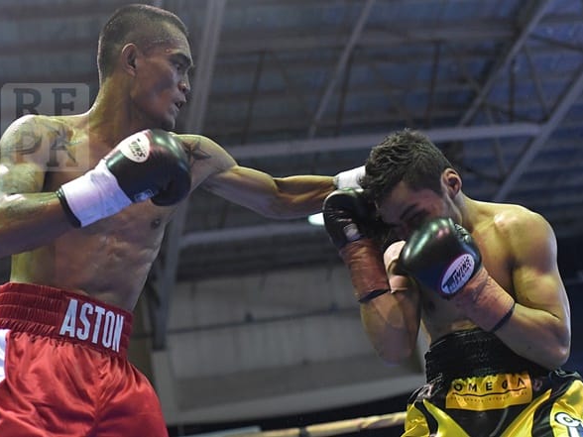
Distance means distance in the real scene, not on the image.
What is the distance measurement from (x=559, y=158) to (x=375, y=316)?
8604 millimetres

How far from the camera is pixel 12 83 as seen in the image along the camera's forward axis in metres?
6.78

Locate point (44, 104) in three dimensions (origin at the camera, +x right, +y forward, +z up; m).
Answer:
(-1.15, 3.51, 0.53)

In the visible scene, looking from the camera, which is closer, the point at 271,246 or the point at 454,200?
the point at 454,200

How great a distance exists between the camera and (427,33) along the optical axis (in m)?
7.43

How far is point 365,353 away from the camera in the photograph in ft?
37.2

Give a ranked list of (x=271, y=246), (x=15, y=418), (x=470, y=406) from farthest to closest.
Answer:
(x=271, y=246), (x=470, y=406), (x=15, y=418)

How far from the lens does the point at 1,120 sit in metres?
6.87

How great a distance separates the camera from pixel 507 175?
8992mm

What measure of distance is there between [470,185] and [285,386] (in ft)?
12.7

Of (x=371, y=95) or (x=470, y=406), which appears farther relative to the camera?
(x=371, y=95)

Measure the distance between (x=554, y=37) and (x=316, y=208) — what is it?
633 cm

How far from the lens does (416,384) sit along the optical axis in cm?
1065

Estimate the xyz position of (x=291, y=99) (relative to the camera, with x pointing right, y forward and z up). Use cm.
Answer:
(1, 799, 126)

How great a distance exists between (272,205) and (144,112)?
0.56 meters

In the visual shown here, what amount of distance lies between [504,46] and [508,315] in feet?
21.5

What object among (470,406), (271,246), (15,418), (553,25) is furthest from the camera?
(271,246)

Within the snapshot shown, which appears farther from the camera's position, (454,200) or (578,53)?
(578,53)

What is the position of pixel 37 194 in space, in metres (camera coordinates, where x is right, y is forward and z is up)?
(-0.56, 1.66, 0.05)

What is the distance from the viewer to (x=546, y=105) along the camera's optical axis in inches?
318

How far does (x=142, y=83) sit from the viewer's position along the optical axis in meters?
2.03

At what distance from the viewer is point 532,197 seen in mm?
10736

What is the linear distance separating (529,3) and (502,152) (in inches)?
93.2
